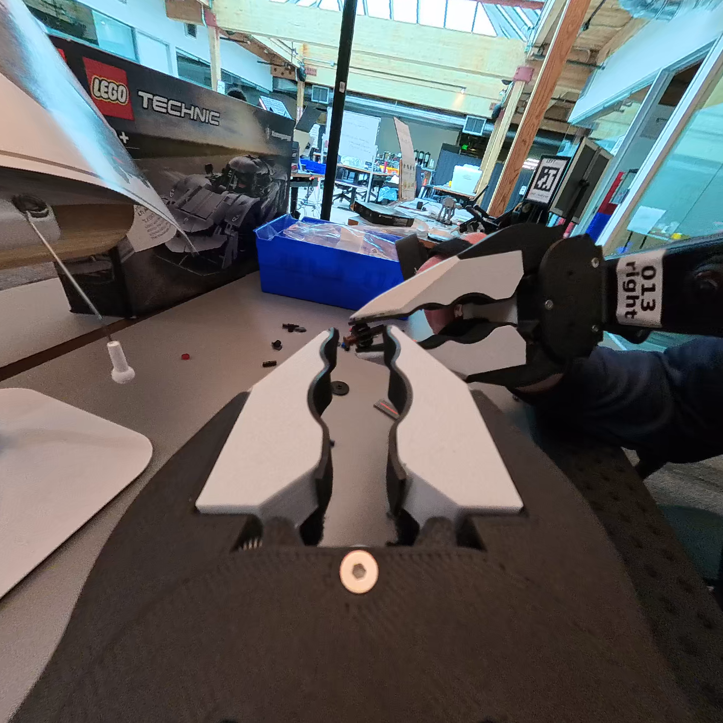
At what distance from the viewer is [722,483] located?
1.474 m

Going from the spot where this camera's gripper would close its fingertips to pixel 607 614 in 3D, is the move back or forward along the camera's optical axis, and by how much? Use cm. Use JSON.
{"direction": "back", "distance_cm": 10.4}

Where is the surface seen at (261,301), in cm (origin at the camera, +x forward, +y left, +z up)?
(50.3, 16.5, 10.0)

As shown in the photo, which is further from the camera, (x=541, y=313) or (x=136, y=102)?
(x=136, y=102)

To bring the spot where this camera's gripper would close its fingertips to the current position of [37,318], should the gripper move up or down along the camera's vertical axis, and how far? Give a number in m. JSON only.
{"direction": "up", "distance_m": 0.035}

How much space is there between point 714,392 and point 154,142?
63.8 cm

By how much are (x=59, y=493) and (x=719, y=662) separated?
0.424 m

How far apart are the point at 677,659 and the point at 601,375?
22.2 cm

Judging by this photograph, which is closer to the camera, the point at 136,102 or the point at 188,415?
the point at 188,415

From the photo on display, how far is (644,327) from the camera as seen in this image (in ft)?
0.551

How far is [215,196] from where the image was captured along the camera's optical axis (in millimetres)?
446

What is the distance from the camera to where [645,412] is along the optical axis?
12.65 inches

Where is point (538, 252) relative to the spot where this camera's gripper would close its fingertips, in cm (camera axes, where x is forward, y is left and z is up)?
(2.0, -10.0, 4.6)

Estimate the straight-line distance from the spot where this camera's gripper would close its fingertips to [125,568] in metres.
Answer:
0.119

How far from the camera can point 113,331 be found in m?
0.363

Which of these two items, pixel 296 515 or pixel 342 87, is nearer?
pixel 296 515

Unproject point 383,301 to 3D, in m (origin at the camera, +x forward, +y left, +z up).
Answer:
(0.155, -0.011, 0.031)

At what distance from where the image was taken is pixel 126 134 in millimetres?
313

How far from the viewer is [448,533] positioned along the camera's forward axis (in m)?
0.057

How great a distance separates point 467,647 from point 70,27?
27.067 feet

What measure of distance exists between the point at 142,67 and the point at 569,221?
5.818 feet

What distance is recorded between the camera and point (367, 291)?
51.7 cm

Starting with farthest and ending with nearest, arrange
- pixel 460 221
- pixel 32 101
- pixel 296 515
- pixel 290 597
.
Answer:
pixel 460 221 > pixel 32 101 > pixel 296 515 > pixel 290 597

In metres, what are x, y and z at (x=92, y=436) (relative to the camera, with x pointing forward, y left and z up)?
(0.241, 0.213, -0.060)

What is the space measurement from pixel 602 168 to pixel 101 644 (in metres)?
2.091

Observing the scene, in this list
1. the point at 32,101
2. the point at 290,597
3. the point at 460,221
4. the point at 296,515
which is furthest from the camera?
the point at 460,221

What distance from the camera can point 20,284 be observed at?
43.3 cm
